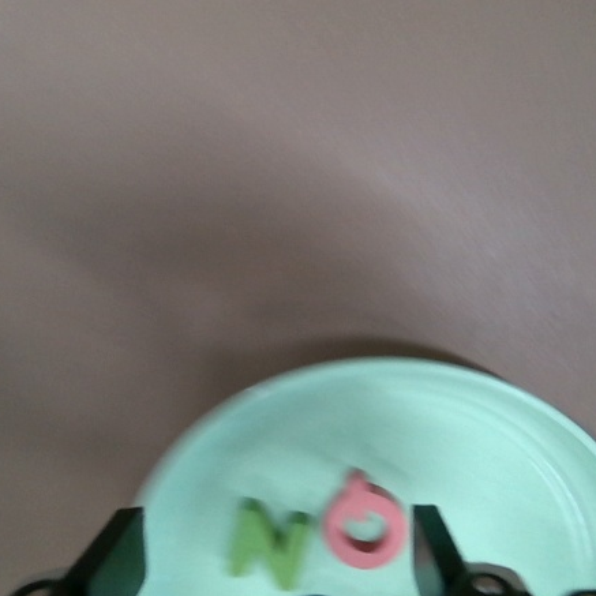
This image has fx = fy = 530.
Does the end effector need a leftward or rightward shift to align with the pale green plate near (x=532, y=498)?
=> right
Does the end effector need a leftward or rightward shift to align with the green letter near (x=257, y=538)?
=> left
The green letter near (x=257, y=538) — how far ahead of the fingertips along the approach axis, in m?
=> approximately 0.042 meters
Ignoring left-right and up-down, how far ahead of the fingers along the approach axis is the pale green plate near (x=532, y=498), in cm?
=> approximately 3.5 centimeters
